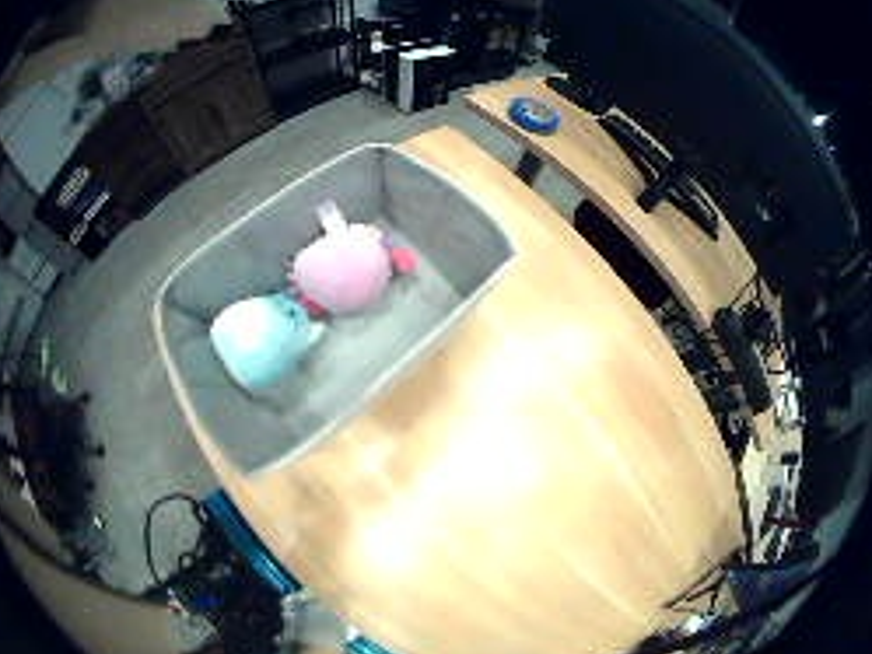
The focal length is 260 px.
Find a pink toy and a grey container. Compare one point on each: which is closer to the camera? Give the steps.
Pink toy: at (344, 271), depth ≈ 30.6 cm
Grey container: at (383, 187), depth ≈ 36.9 cm
Depths: 30.6 < 36.9
Answer: pink toy
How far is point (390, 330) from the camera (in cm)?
35.3
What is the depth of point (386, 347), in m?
0.344
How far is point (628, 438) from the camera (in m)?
0.325
